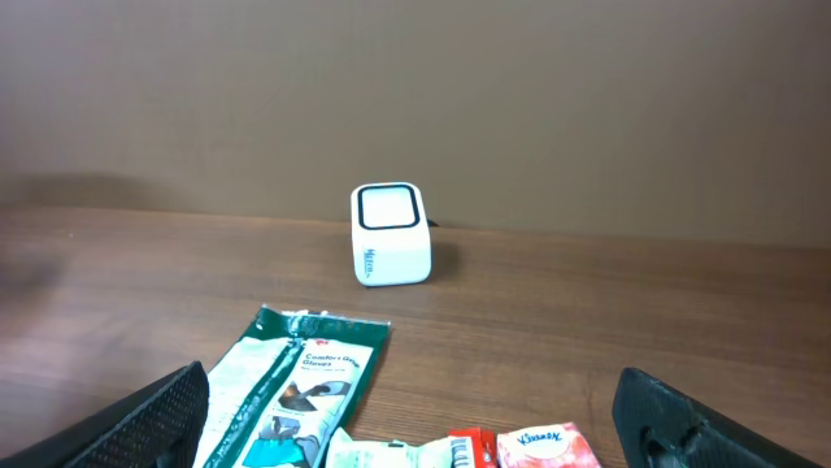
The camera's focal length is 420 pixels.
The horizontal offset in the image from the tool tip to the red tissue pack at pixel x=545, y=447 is 8.7 cm to the right.
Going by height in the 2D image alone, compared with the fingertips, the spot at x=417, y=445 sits lower.
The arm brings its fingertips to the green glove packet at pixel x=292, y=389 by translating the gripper 9.4 cm to the left, 17.8 cm down and 17.7 cm forward.
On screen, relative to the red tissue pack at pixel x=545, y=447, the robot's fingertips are higher.
